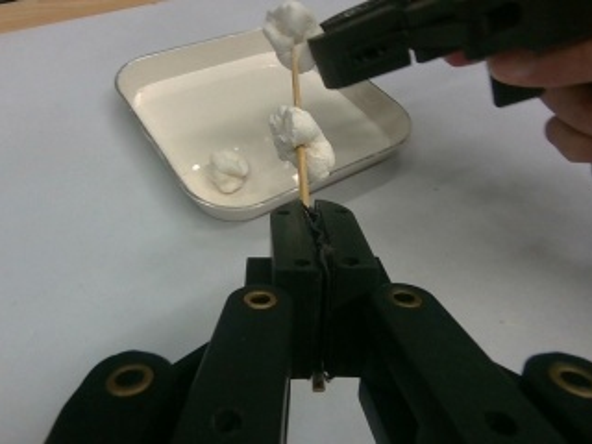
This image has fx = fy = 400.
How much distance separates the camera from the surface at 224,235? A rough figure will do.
The range from the camera to the surface at 224,235 is 206 millimeters.
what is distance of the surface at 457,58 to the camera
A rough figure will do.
The range from the camera to the surface at 457,58 is 154 millimeters.
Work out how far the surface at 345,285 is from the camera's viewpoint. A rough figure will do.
Measured from the camera, the surface at 345,285 is 76 millimeters away.
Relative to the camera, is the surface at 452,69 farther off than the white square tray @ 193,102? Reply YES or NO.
YES
